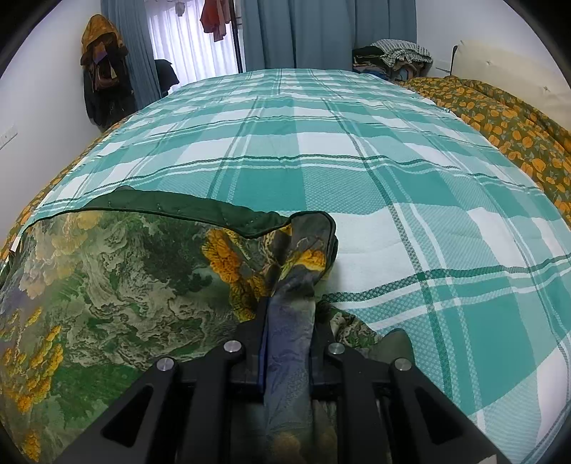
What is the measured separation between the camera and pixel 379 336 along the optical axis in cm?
9.5

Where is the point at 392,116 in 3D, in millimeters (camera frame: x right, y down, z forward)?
(251, -295, 388)

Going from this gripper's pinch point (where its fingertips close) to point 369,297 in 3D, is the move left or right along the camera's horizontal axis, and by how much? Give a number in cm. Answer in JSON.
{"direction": "right", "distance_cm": 5.1}

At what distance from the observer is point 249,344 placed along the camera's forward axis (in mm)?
74

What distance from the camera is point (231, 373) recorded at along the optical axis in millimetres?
62

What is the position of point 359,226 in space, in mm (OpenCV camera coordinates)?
(59, -15, 158)

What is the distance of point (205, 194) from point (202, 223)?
0.101 metres

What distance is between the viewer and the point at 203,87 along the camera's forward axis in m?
0.842

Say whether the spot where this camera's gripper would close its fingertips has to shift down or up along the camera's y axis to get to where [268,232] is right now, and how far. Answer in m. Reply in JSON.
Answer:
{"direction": "up", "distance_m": 0.044}

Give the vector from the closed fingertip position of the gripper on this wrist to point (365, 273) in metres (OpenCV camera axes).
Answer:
(0.051, -0.020, 0.001)

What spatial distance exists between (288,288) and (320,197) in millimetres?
117

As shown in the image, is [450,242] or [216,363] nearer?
[216,363]

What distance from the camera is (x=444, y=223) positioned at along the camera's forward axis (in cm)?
15.3

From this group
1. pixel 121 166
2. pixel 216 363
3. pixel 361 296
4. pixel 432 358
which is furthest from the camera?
pixel 121 166

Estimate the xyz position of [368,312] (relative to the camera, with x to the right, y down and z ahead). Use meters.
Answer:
(0.049, 0.037, 0.113)

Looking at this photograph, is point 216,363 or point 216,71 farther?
point 216,71

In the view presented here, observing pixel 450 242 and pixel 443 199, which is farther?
pixel 443 199

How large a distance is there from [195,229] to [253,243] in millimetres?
35

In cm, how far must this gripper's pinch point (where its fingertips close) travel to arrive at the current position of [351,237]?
6.9

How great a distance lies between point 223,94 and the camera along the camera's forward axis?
1.979ft

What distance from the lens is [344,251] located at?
0.144 m

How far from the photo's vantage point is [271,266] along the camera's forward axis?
12.0cm

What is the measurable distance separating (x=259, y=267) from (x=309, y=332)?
5.0 centimetres

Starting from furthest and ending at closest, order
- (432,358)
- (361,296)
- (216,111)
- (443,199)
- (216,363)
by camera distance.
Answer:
(216,111)
(443,199)
(361,296)
(432,358)
(216,363)

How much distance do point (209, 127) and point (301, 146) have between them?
0.657 ft

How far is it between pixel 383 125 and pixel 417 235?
12.18 inches

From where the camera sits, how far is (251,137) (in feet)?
0.977
